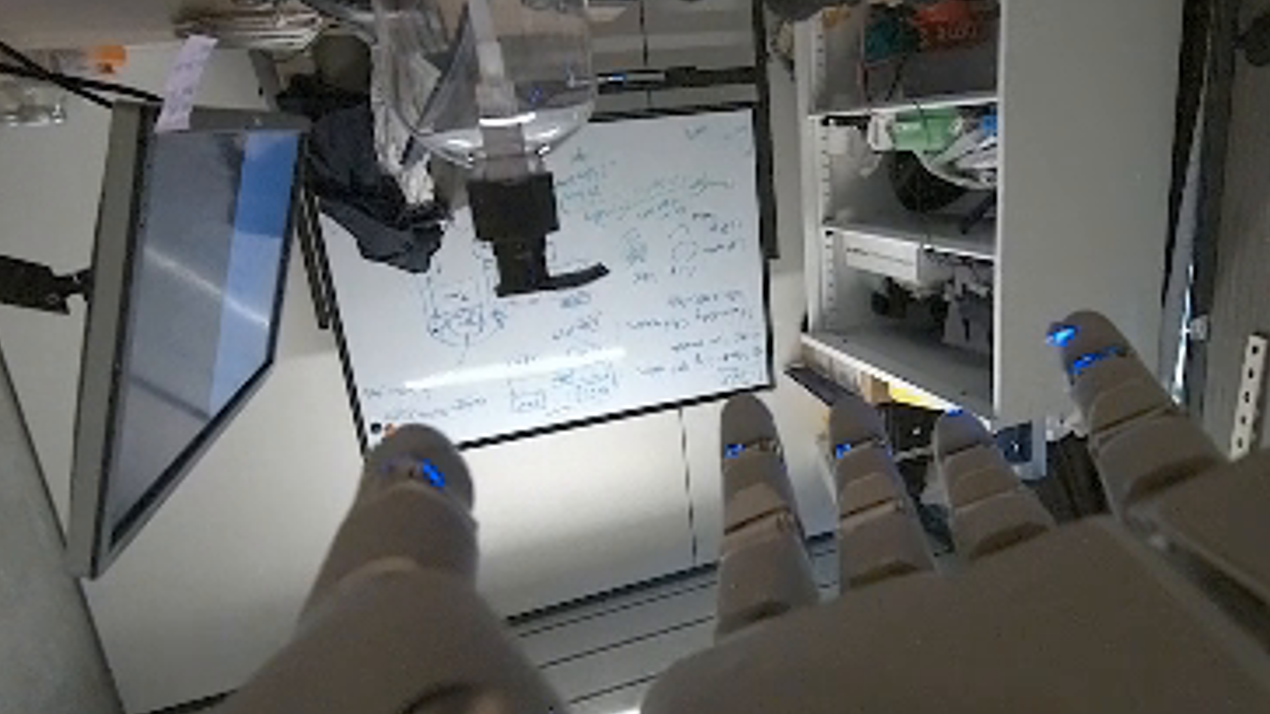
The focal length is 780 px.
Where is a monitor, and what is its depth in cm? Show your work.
Pixel: (190, 225)
Edges: (162, 497), (207, 114)
Apparent span = sqrt((207 - 162)^2 + (497 - 114)^2) = 386 px
Physical span ≈ 35.8 cm
Distance = focal length * physical span / apparent span = 780 * 35.8 / 386 = 72.3 cm
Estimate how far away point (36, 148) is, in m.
1.898
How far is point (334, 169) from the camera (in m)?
1.477
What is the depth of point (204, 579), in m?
2.283
